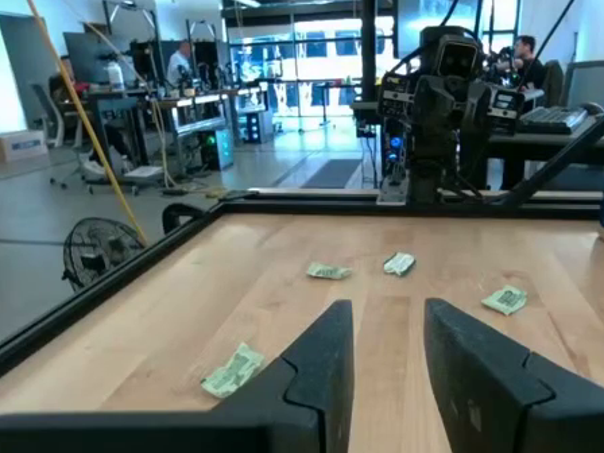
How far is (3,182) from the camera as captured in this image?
4833 millimetres

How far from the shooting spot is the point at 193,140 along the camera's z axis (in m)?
4.15

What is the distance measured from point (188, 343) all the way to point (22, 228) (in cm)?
359.4

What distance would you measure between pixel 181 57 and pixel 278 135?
1.44 metres

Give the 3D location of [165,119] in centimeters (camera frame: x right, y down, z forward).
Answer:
(-120.8, -95.6, 405.4)

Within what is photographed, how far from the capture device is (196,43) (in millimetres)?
4242

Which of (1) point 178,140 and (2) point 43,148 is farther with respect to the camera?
(2) point 43,148

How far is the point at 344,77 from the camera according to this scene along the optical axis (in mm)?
4557

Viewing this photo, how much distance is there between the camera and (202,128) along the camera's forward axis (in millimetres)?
4085

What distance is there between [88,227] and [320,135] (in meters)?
3.67

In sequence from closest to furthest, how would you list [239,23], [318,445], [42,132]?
[318,445] → [239,23] → [42,132]

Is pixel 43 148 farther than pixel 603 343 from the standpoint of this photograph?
Yes

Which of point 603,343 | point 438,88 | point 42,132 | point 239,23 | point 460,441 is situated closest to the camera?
point 460,441

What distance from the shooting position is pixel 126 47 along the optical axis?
405.3cm

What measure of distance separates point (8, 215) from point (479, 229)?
13.544ft

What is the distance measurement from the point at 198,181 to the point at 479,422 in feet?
12.62

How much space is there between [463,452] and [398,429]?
0.24m

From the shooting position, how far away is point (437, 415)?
0.985ft

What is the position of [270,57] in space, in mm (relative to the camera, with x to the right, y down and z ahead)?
(-320, -1790, 4710)

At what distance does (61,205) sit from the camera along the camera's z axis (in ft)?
13.02

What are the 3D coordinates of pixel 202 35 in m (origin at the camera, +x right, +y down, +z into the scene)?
(-1.046, -2.046, 4.838)

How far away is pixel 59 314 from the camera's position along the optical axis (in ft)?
1.54

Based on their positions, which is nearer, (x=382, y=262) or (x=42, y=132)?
(x=382, y=262)
